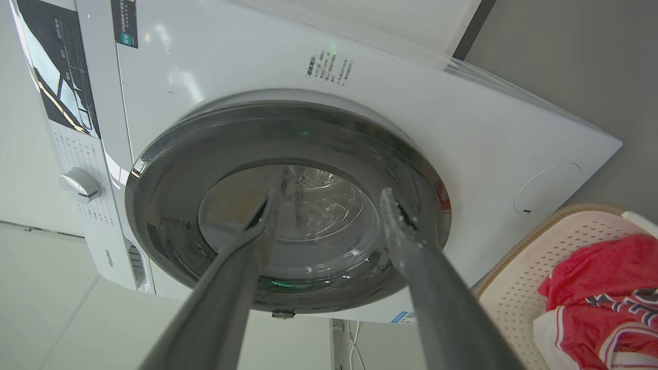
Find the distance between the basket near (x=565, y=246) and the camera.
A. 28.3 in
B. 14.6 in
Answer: B
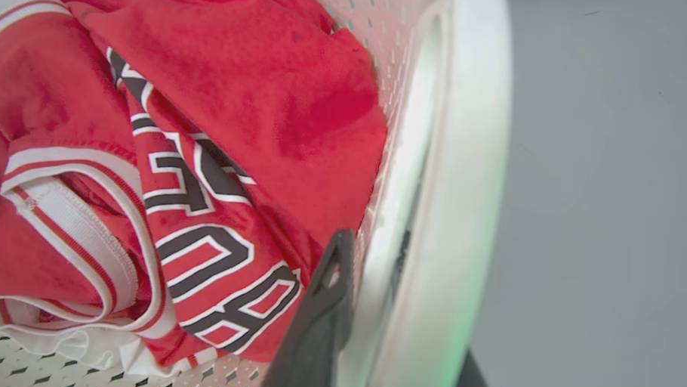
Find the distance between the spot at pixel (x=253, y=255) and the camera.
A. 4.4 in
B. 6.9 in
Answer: B
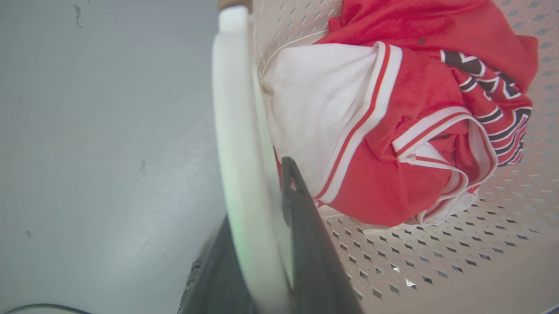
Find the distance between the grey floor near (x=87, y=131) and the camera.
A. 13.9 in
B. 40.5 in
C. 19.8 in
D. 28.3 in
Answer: A
